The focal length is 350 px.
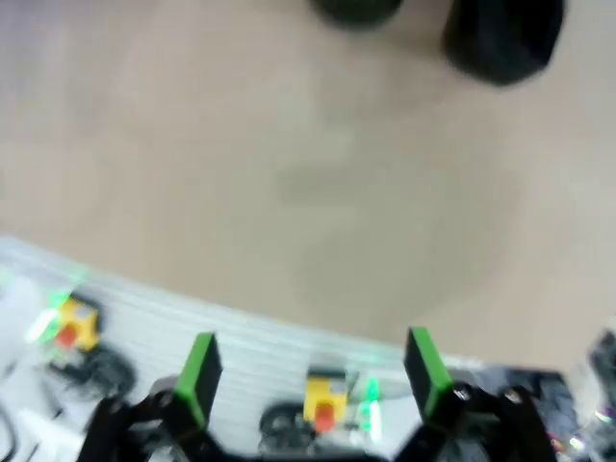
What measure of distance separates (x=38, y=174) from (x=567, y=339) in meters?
0.726

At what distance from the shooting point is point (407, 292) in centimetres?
35.8

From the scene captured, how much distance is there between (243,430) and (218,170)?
0.674 meters

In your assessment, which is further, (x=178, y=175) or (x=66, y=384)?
(x=66, y=384)

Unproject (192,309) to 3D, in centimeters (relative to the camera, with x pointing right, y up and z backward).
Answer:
(-19.6, -12.2, -56.7)

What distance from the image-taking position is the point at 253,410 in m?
0.691

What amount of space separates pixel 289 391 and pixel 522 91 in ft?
2.078

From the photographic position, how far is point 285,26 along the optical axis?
24.8 cm

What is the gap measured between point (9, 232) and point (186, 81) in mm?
346

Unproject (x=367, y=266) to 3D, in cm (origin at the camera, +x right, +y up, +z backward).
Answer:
(6.0, -2.8, -34.6)

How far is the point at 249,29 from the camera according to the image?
250 millimetres

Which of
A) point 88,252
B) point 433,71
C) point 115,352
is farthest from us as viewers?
point 115,352

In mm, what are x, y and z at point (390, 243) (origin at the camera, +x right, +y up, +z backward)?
(80, -5, -333)

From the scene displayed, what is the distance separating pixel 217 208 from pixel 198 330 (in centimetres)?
34.6

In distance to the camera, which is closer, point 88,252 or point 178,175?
point 178,175

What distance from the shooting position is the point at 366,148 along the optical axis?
0.292 metres

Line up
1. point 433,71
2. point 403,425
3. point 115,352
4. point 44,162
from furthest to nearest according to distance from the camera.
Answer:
1. point 115,352
2. point 403,425
3. point 44,162
4. point 433,71

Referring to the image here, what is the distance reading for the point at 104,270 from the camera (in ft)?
1.217

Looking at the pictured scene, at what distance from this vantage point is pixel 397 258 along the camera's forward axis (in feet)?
1.113

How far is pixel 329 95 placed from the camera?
0.274 metres

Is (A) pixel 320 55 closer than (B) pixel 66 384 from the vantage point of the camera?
Yes

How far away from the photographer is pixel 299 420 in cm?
66.2

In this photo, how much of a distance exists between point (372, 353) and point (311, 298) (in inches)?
10.93
